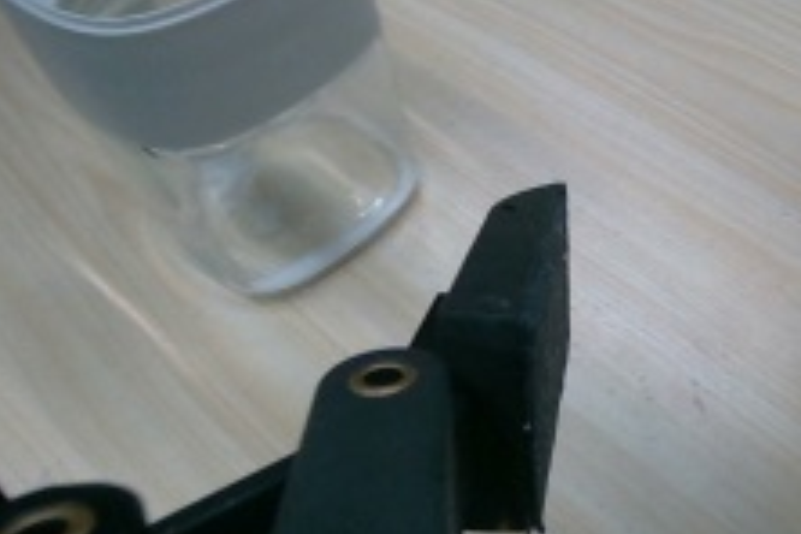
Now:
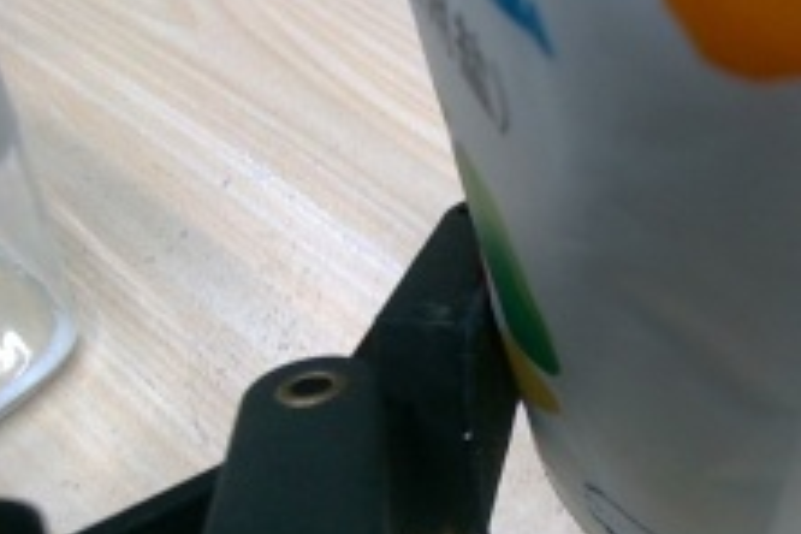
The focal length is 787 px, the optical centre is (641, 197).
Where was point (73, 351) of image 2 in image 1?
[415, 187]
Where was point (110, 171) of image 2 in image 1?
[410, 64]
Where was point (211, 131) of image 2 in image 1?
[473, 28]
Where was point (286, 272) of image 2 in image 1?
[547, 126]
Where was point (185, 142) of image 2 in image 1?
[457, 38]
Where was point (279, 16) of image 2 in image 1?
out of view
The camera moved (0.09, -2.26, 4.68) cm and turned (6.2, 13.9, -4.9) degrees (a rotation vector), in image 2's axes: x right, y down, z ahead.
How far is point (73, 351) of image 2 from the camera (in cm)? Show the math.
Match in image 1: (415, 187)
Lens distortion: small
Corrected for the turn = (415, 187) rotated by (-6.2, -13.9, 4.9) degrees = (185, 246)
Parallax in x = 185 - 73 = 112 px
Pixels from centre = 185 - 641 = -456 px
Depth = (focal length × move right - pixels from centre × move ahead) / parallax = (787 × 0.09 - (-456) × 4.68) / 112 = (70.83 - (-2134.08)) / 112 = 2204.91 / 112 = 19.7 cm
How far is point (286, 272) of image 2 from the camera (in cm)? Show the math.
Match in image 1: (547, 126)
Lens distortion: small
Corrected for the turn = (547, 126) rotated by (-6.2, -13.9, 4.9) degrees = (348, 193)
Parallax in y = 193 - 272 = -79 px
Pixels from centre = 193 - 197 = -4 px
Depth = (focal length × move down - pixels from centre × move ahead) / parallax = (787 × (-2.26) - (-4) × 4.68) / (-79) = (-1778.62 - (-18.72)) / (-79) = -1759.9 / (-79) = 22.3 cm
